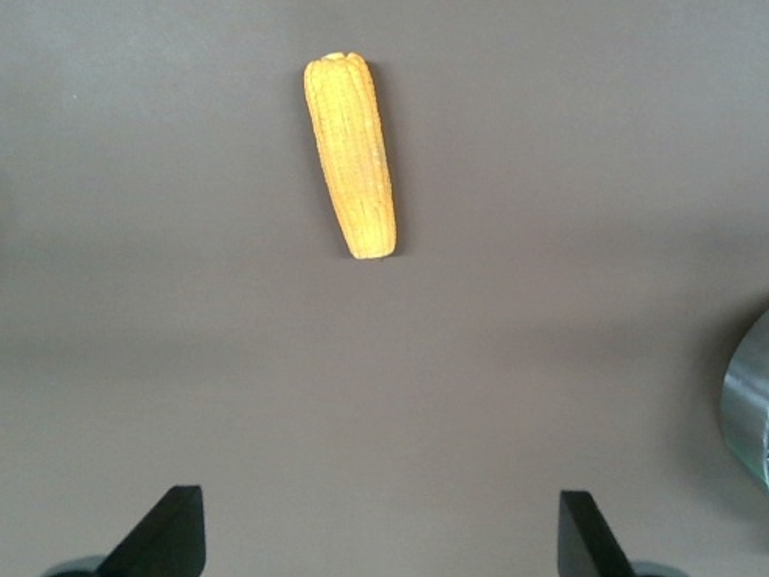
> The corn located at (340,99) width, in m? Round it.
0.05 meters
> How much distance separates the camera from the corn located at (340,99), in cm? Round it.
43 centimeters
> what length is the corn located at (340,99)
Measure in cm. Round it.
15 centimeters
